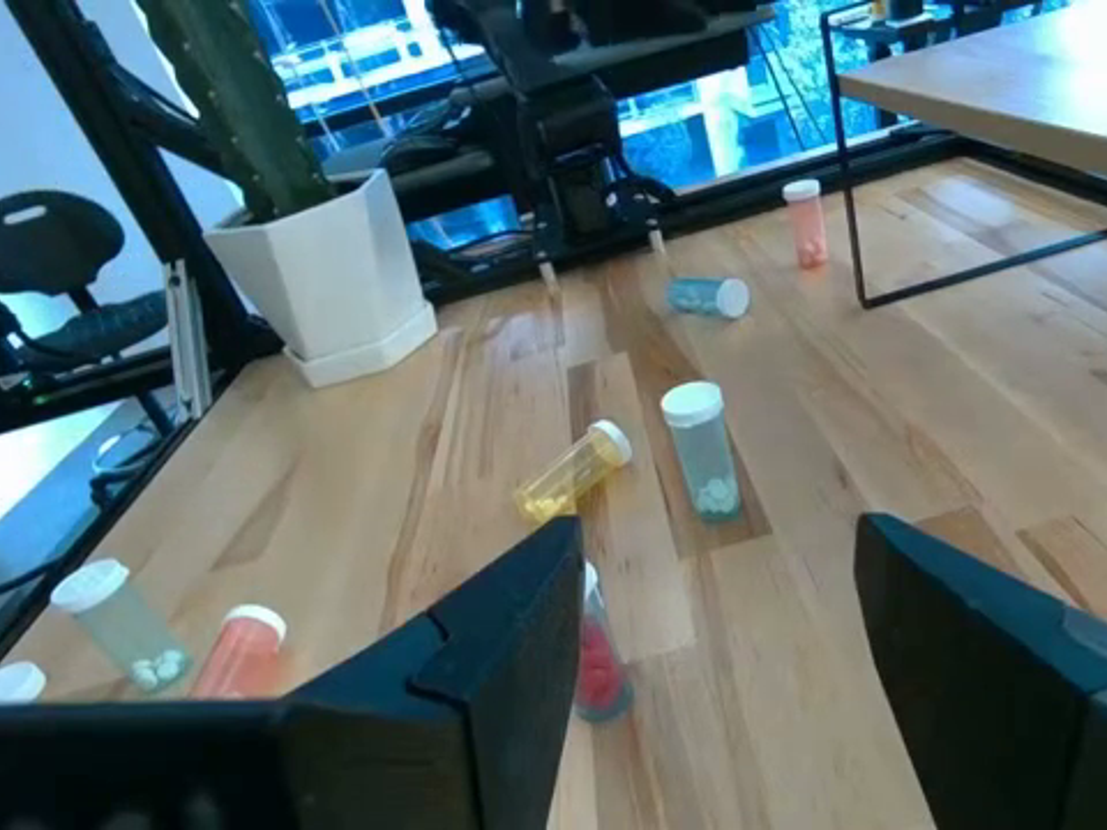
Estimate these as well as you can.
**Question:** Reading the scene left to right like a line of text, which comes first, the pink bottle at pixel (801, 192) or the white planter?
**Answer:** The white planter

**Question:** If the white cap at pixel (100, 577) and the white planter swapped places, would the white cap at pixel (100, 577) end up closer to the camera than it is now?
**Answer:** No

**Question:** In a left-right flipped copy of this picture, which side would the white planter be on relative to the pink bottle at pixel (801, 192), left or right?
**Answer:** Right

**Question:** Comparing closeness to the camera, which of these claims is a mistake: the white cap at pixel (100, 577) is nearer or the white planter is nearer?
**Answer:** The white planter is nearer

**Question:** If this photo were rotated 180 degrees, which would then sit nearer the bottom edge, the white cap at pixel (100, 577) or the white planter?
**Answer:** The white planter

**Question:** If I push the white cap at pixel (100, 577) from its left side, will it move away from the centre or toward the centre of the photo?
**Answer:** Toward the centre

